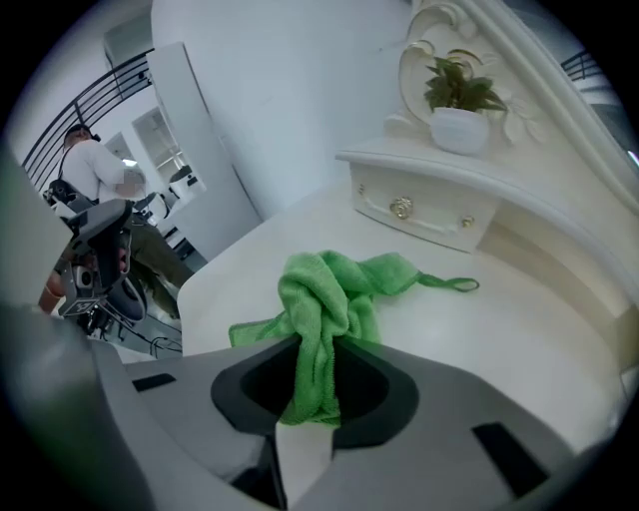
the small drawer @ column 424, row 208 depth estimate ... 13.1cm
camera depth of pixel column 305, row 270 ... 10.6cm
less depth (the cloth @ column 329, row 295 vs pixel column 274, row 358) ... pixel column 274, row 358
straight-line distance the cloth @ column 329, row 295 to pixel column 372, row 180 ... 14.2cm
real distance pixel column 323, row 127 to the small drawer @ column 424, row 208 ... 33.1cm
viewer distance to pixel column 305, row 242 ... 20.8cm
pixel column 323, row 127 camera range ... 30.0cm
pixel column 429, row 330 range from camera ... 10.2cm
